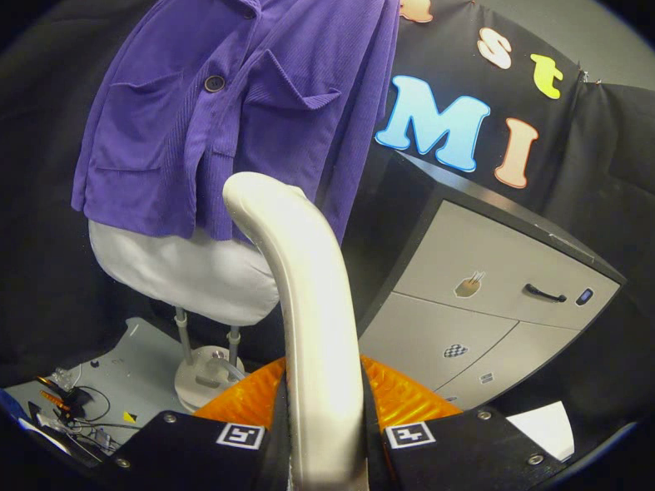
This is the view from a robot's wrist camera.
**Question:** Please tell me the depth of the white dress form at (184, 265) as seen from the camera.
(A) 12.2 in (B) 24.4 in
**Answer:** (A)

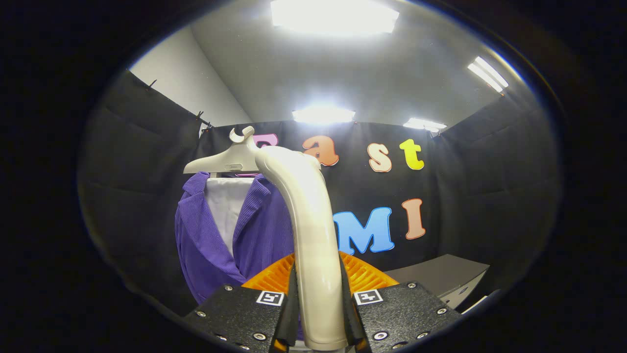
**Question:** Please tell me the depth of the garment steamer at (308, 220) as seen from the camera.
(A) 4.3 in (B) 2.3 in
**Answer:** (A)

